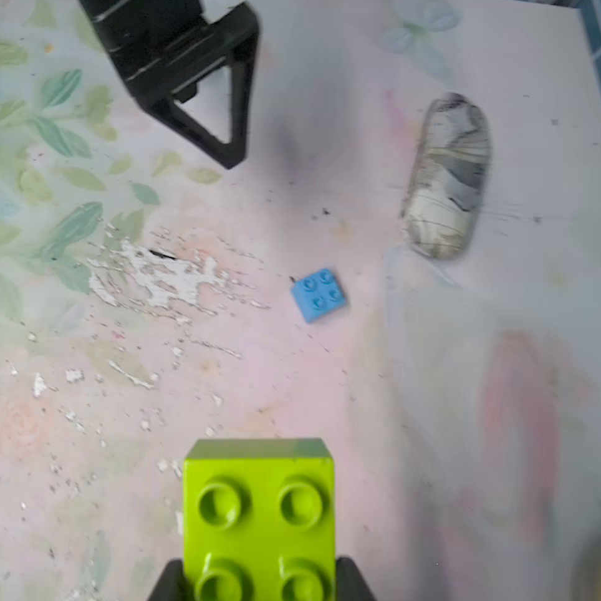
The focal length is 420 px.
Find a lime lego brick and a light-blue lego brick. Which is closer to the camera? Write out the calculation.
Lime lego brick: pixel (258, 560), depth ≈ 8.2 cm
Light-blue lego brick: pixel (316, 292), depth ≈ 34.9 cm
Depths: 8.2 < 34.9
Closer to the camera: lime lego brick
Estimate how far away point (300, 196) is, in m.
0.387
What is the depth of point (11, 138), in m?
0.353
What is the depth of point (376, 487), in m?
0.334
